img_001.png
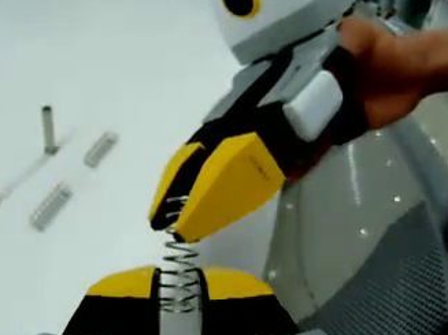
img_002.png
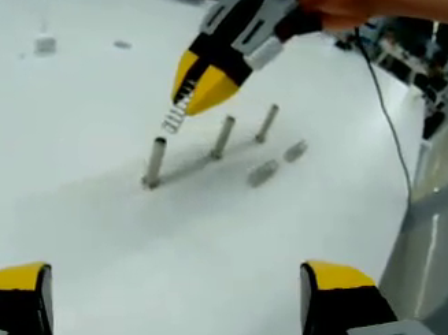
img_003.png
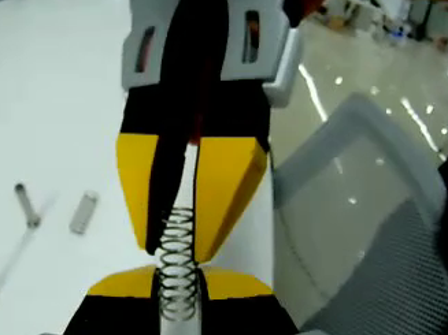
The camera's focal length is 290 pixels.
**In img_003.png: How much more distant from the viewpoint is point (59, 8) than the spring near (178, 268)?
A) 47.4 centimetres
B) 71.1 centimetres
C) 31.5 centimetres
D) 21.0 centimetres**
B

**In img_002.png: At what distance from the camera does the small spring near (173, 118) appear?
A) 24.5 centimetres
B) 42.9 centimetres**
A

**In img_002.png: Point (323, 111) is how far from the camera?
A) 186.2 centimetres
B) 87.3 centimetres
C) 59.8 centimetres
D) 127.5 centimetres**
C

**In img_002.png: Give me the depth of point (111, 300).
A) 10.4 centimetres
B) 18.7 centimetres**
B

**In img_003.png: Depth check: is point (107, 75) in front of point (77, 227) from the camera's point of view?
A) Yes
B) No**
B

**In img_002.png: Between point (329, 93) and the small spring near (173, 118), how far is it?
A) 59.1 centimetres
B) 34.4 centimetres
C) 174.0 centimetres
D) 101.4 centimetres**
A

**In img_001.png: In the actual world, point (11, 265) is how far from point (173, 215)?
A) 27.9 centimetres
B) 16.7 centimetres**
B

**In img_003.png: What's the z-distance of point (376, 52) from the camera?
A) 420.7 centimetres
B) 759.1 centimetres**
A

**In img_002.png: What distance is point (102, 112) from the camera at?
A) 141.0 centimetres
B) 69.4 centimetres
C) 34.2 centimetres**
C

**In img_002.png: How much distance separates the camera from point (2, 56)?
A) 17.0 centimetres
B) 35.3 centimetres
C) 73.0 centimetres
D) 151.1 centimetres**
B

